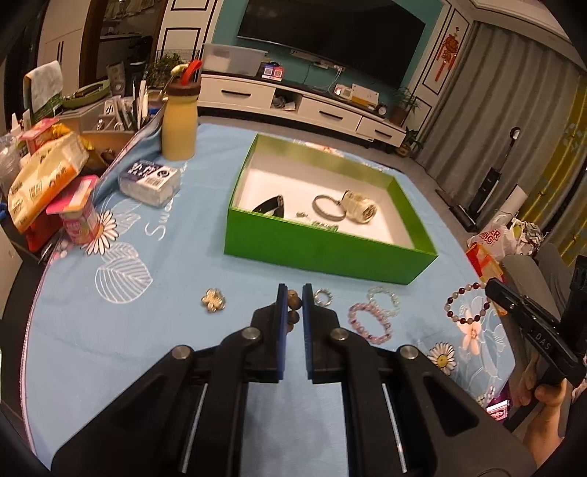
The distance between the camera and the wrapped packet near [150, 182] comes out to 256 mm.
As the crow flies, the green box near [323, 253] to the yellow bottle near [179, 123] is 315 mm.
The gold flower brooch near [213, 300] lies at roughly 203 mm from the camera.
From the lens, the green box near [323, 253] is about 255 mm away.
